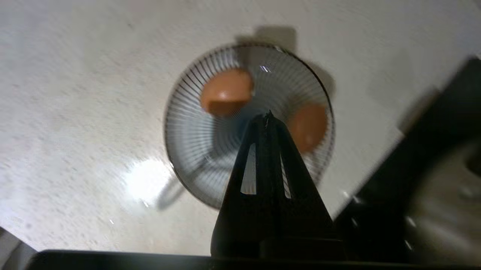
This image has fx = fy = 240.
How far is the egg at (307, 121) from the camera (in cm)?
24.6
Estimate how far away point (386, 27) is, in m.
0.30
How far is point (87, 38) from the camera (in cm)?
23.8
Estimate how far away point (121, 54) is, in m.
0.25
